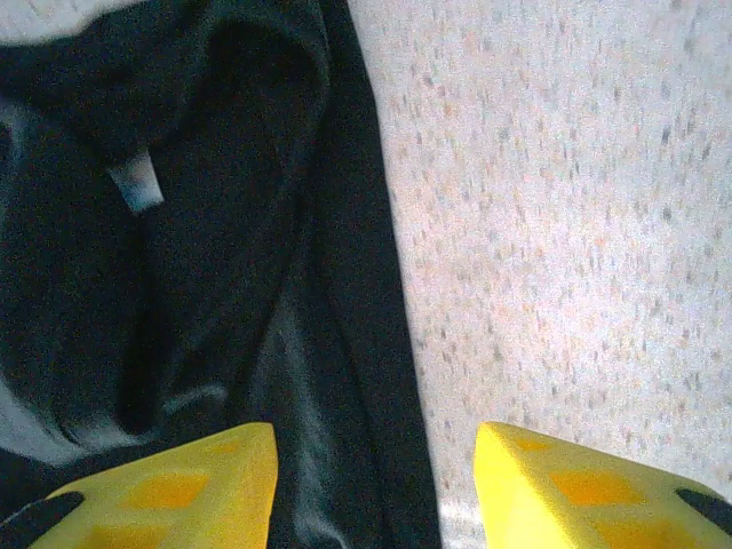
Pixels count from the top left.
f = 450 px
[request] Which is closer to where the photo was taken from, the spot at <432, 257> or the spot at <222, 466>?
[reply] The spot at <222, 466>.
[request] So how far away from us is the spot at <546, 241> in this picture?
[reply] 18.4 centimetres.
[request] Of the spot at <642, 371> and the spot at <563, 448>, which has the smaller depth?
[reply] The spot at <563, 448>.
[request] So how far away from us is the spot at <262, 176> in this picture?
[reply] 19.7 centimetres.
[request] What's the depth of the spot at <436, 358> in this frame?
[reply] 19.1 centimetres.
